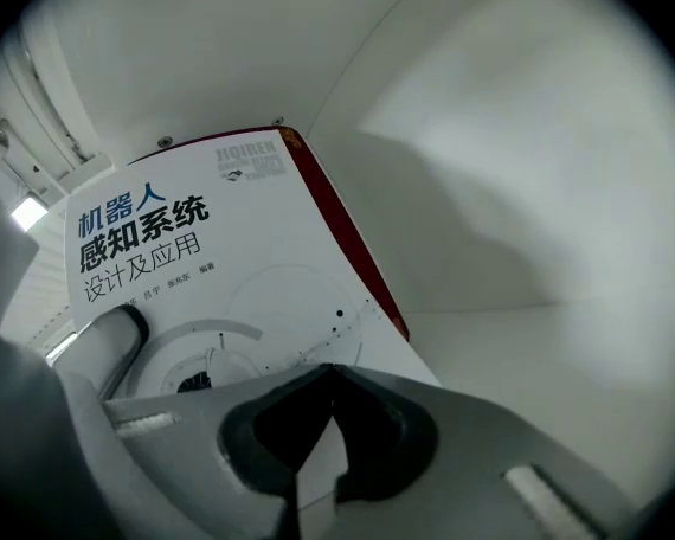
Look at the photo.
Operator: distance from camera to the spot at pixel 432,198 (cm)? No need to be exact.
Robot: about 15 cm
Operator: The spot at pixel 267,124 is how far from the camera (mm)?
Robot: about 181 mm
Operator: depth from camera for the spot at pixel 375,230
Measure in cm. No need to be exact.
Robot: about 21 cm
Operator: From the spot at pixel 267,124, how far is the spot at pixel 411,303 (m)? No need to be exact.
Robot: about 0.29 m
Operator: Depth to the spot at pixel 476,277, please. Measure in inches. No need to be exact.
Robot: about 6 in
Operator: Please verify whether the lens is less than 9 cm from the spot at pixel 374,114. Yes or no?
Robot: no
